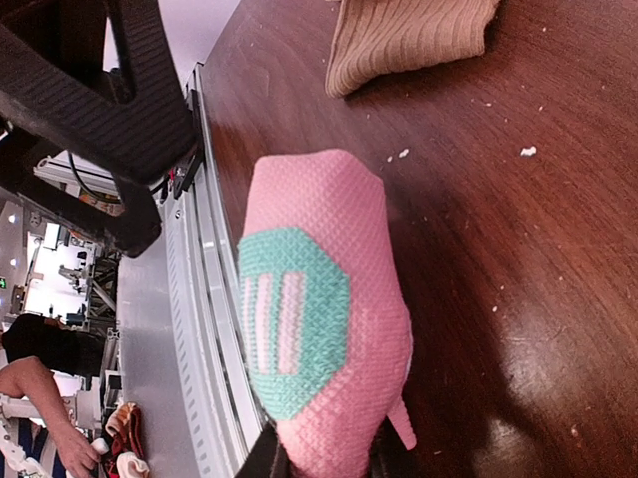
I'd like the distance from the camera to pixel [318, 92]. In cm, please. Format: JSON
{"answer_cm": 18.5}
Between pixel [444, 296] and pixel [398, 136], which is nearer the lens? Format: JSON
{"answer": "pixel [444, 296]"}
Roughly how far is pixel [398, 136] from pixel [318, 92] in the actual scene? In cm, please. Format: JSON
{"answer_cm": 7.7}
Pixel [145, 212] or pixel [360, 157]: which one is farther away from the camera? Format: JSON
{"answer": "pixel [360, 157]"}
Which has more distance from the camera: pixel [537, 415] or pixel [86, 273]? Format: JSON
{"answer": "pixel [86, 273]"}
